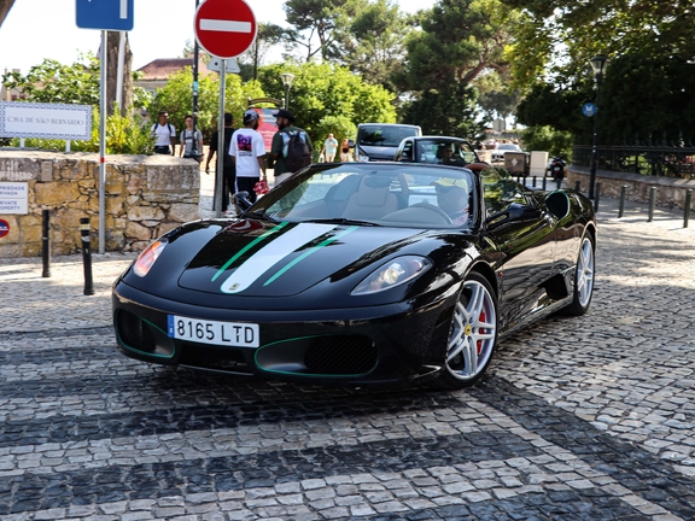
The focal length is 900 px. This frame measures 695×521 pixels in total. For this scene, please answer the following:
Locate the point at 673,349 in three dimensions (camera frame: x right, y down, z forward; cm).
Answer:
(221, 60, 608)

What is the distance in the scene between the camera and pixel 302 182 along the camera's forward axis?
585 cm

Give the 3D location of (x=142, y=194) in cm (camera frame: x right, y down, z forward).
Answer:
(-232, -75, 1018)

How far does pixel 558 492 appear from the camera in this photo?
3363mm

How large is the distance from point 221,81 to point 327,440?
470cm

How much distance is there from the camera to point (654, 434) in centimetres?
415

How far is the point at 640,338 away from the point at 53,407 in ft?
13.4

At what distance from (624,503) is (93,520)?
1881 mm

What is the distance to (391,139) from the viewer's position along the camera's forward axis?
25771 millimetres

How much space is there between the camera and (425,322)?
4.23 metres

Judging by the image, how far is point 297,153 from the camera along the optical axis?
11997 millimetres

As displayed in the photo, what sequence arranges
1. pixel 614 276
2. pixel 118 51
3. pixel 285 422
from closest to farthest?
1. pixel 285 422
2. pixel 614 276
3. pixel 118 51

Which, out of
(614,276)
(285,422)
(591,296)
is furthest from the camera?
(614,276)

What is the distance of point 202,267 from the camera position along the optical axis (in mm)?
4560

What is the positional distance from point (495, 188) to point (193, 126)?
16.5 m

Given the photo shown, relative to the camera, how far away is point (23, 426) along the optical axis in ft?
13.4

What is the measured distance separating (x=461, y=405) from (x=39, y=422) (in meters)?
2.04

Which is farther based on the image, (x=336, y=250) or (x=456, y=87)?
(x=456, y=87)

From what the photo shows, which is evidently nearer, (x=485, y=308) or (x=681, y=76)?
(x=485, y=308)

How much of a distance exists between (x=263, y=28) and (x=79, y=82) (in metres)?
54.0

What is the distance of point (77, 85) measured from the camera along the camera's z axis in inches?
954

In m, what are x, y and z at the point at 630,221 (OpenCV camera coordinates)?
(5.72, -0.79, 18.13)
